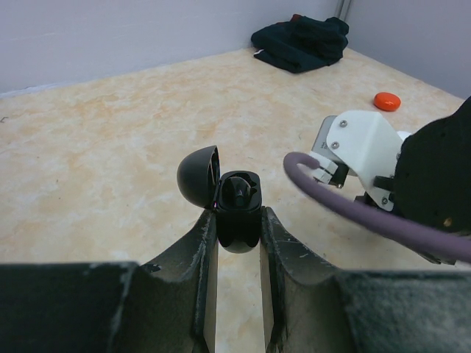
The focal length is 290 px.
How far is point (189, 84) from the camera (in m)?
0.566
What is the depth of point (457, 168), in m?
0.125
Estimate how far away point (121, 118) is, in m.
0.468
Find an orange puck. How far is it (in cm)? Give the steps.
Location: (388, 102)
Opposite edges: (374, 97), (399, 105)
Size in the image = √((399 - 374)² + (105 - 97)²) = 26 px
Actual size ≈ 4.7 cm
Depth = focal length × actual size / size in the image = 290 × 4.7 / 26 = 52.4 cm
